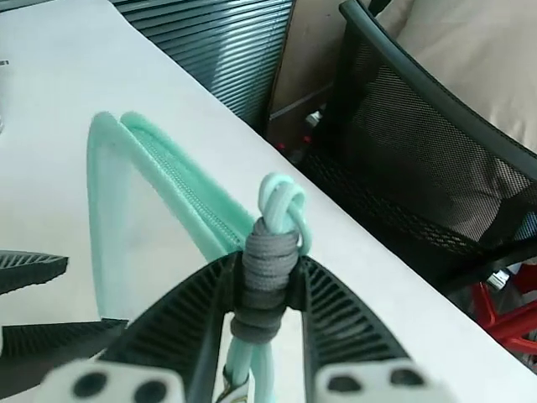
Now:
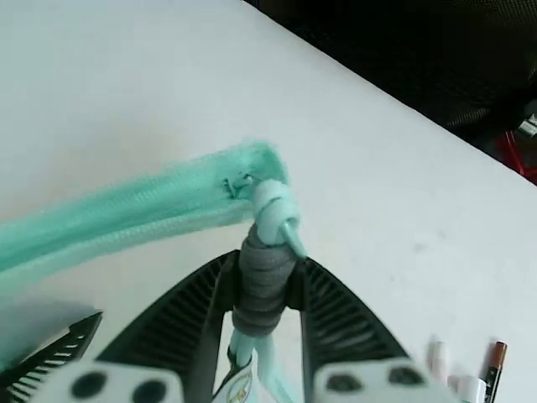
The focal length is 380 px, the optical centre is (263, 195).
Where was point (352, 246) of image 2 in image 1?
hidden
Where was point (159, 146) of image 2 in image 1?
[173, 250]
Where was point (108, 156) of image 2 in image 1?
[129, 252]
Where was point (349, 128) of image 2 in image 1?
[333, 260]
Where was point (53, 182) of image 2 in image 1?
[77, 268]
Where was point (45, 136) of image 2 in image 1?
[80, 227]
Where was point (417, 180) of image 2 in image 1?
[387, 316]
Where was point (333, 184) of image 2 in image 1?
hidden
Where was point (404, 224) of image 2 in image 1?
hidden
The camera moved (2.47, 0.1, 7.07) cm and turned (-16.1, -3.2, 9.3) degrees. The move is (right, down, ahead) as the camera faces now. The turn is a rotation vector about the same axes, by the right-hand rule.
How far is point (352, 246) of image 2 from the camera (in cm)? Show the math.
Match in image 1: hidden, so can't triangulate
Estimated depth ≈ 37.0 cm
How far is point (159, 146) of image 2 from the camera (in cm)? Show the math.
Match in image 1: (173, 250)
Lens distortion: small
With the camera's turn undone = (173, 250) rotated by (16.1, 3.2, -9.3) degrees = (197, 155)
Shift in x = 197 - 159 = 38 px
Pixels from centre = 197 - 263 = -66 px
Depth = (focal length * move right - pixels from centre * move ahead) / shift = (380 * 2.47 - (-66) * 7.07) / 38 = (938.6 - (-466.62)) / 38 = 1405.22 / 38 = 37.0 cm
